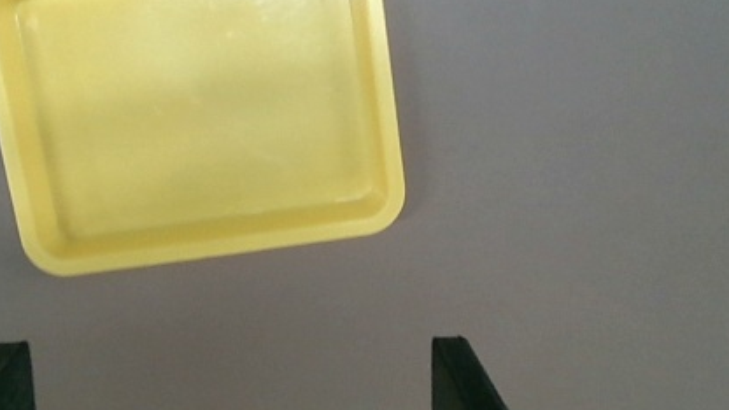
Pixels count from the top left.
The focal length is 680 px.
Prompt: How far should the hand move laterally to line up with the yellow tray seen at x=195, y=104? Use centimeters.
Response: left: 5.7 centimeters

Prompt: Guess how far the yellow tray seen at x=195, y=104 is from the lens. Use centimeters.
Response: 58.9 centimeters

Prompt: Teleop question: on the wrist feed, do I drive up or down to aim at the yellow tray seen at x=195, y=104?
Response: up

